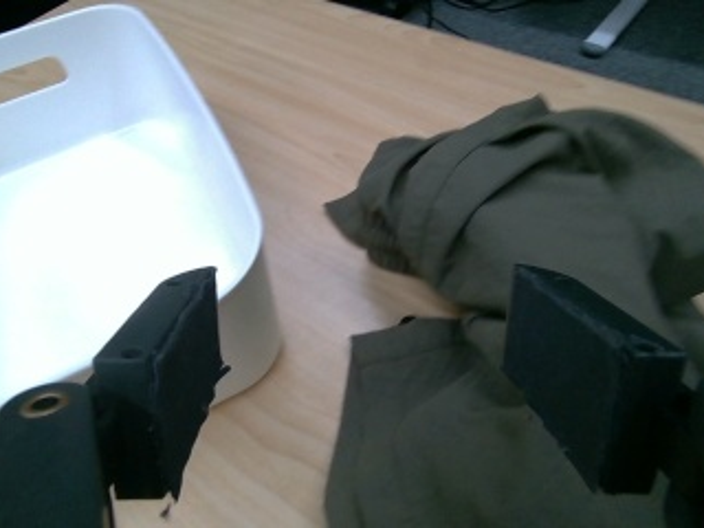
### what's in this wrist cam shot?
A dark olive cloth lies crumpled on a light wood-look table next to an empty-looking white bin, with two black gripper fingers in the foreground.

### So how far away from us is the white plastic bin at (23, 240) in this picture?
332 mm

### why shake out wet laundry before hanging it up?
It loosens wrinkles and helps the laundry dry more evenly.

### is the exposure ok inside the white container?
No, the inside of it is blown out to nearly pure white.

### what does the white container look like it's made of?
It looks like smooth molded plastic.

